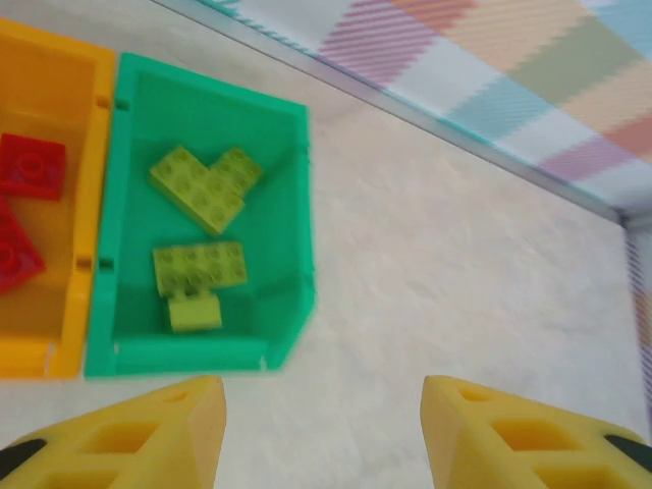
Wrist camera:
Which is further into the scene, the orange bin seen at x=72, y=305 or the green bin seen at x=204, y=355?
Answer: the green bin
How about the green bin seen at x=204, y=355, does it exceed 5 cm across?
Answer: yes
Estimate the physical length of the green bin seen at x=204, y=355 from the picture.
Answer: About 18 cm, I think.
